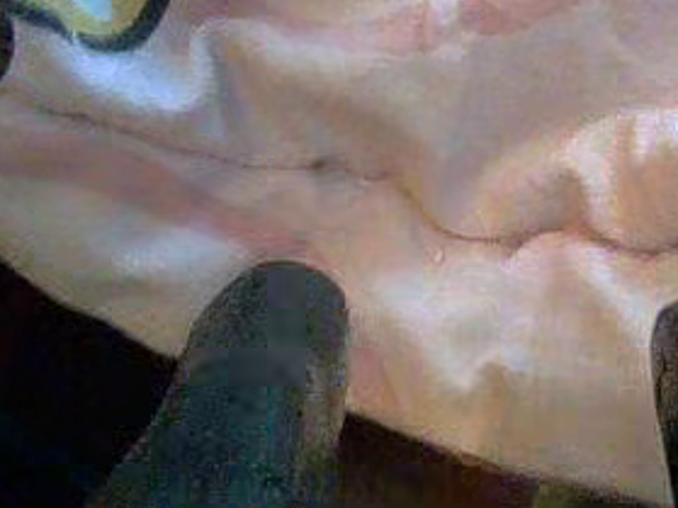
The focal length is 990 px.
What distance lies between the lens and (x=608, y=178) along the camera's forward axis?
0.609 feet

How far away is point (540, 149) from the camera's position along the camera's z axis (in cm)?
19.0

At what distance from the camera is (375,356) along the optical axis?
214 millimetres

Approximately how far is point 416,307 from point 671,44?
0.074 meters

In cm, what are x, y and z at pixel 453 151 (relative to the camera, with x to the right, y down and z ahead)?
(2.2, -2.0, 19.4)

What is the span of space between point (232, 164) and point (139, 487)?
0.150m

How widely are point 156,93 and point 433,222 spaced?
0.205 ft

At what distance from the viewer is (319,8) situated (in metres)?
0.189

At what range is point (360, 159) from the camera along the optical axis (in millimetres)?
208

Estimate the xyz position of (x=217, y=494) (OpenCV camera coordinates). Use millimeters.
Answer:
(-8, 15, 63)

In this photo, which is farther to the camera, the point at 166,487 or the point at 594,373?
the point at 594,373

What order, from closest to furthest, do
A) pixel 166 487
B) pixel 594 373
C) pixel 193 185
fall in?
pixel 166 487
pixel 594 373
pixel 193 185

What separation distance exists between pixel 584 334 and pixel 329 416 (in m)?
0.112

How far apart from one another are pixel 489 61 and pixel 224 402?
5.03 inches

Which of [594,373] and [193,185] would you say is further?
[193,185]

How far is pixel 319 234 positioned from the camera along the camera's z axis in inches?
8.52

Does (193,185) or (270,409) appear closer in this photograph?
(270,409)

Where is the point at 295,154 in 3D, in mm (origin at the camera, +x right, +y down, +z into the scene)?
(-9, -21, 211)

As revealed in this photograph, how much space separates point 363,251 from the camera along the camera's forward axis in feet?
0.701

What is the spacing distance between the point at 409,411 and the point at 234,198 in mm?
60

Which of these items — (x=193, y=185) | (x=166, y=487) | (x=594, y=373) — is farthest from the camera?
(x=193, y=185)

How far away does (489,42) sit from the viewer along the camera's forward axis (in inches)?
7.22

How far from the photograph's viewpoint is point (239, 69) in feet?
0.654
